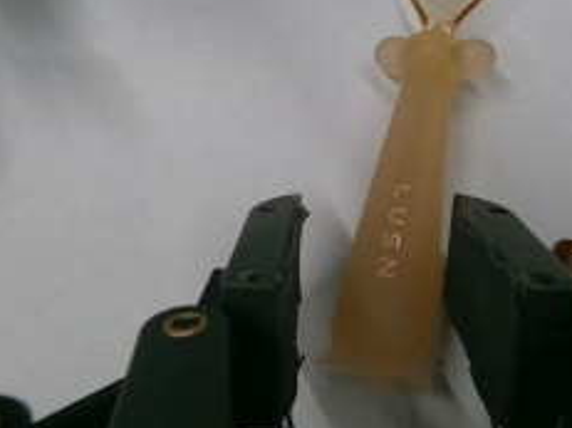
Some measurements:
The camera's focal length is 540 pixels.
Between point column 53, row 379 and point column 68, row 53, the one closer to the camera is point column 53, row 379.
Measured from the camera, point column 43, row 327 is 11.9 cm away.
The segment joining point column 427, row 199 and point column 134, row 122 has a length of 7.6 cm.
The distance between the lens and point column 427, row 199 is 10.2 cm.
